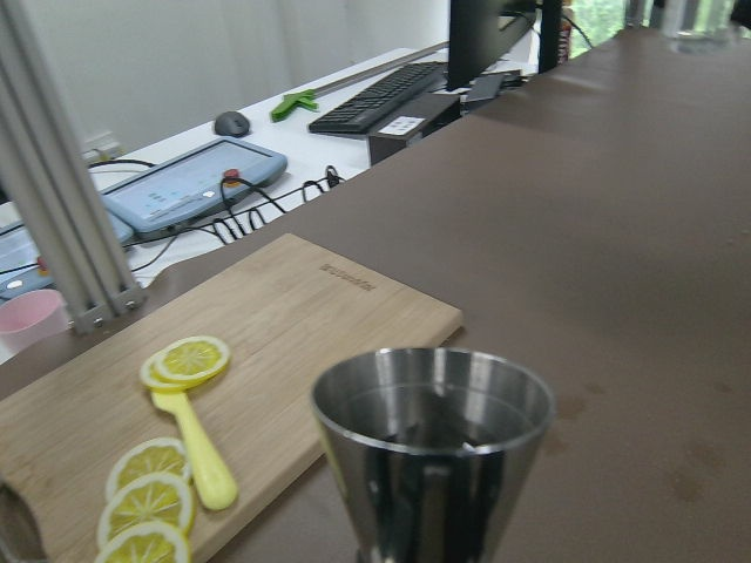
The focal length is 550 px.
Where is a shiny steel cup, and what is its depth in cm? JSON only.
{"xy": [431, 431], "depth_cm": 13.0}
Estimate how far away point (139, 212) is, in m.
0.900
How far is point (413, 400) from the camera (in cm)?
13.1
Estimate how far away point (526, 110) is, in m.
0.874
